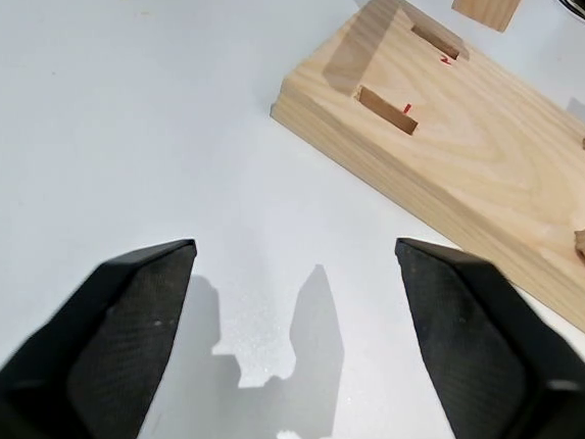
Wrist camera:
Operator: pixel 377,81 or pixel 258,339 nearer to camera
Answer in JSON.
Robot: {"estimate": "pixel 258,339"}
Operator: the depth at pixel 256,234, in mm? Answer in JSON.
Robot: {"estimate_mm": 144}
Operator: depth from camera for pixel 78,31
(in mm) Answer in JSON.
Robot: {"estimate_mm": 167}
Operator: Estimate the distance that separates pixel 258,339 and pixel 78,31. (in mm) Answer in JSON.
Robot: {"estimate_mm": 184}
Operator: At what distance from the camera does pixel 381,407 appear, in mm? Answer in JSON.
Robot: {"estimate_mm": 123}
Operator: Does pixel 144,194 lie beyond 60 mm of the camera? Answer in JSON.
Robot: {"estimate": true}
Operator: Pixel 144,194 is how far from pixel 256,234, in mm? Answer in JSON.
Robot: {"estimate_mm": 52}
